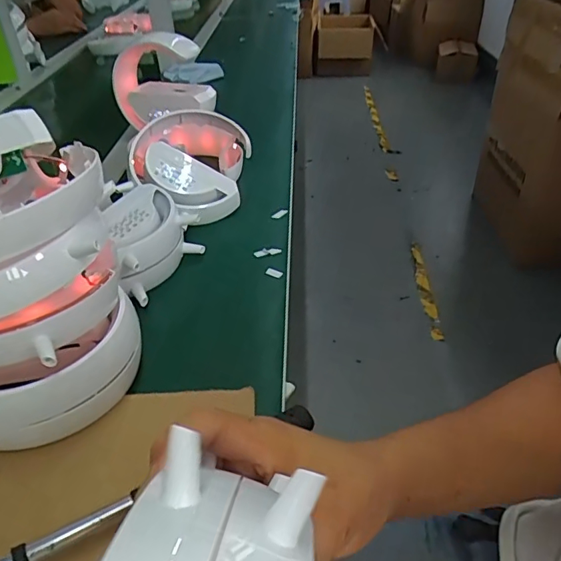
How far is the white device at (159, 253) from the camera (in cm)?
54.0
